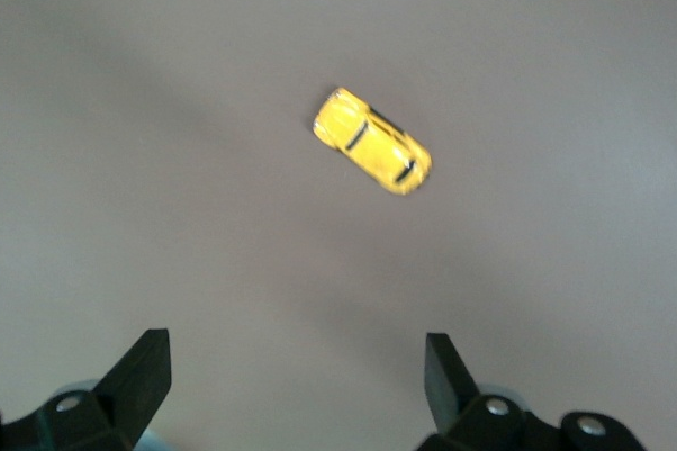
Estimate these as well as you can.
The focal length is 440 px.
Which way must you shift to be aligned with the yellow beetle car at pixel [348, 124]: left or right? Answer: right
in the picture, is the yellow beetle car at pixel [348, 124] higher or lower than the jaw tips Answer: higher
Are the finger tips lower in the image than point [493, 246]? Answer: yes
